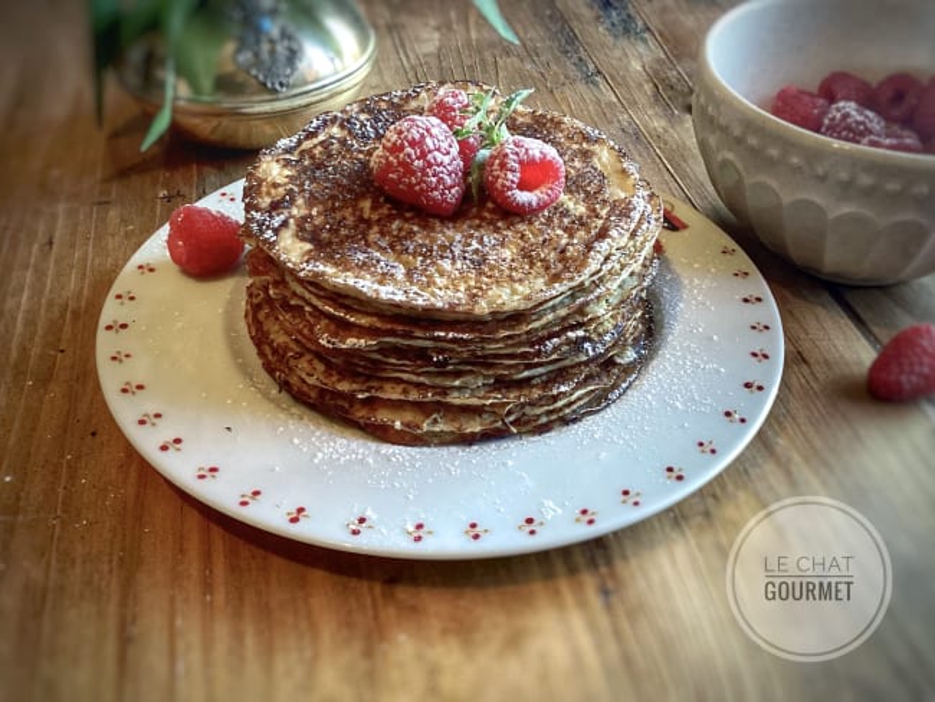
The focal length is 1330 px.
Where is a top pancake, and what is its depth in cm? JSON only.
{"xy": [435, 249], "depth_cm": 44.9}
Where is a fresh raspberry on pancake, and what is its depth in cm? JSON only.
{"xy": [420, 164], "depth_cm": 44.9}
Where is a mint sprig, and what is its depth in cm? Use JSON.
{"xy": [486, 130], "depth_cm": 47.2}
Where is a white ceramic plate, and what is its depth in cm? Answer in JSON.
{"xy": [459, 486], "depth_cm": 41.8}
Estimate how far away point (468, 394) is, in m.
0.438
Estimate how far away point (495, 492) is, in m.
0.416
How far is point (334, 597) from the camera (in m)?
0.409
